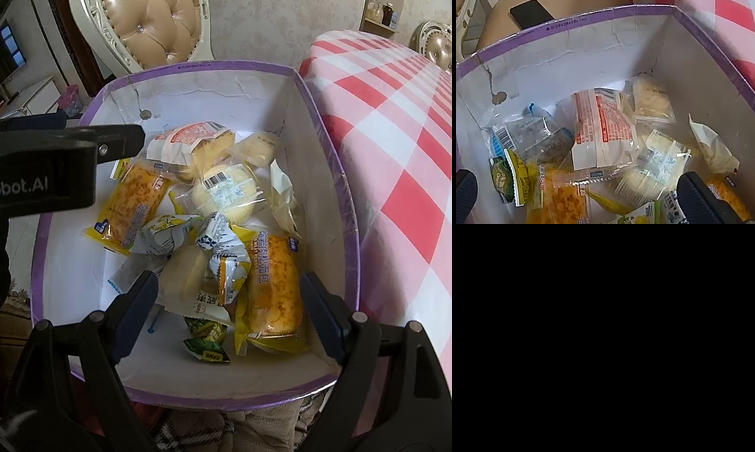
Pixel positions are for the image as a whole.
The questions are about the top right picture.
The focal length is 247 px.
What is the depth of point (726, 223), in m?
0.066
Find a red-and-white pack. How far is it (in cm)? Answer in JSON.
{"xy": [602, 126], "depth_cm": 19.5}
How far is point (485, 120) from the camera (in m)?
0.255
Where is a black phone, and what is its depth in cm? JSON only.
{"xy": [532, 12], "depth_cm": 57.9}
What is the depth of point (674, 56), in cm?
26.6
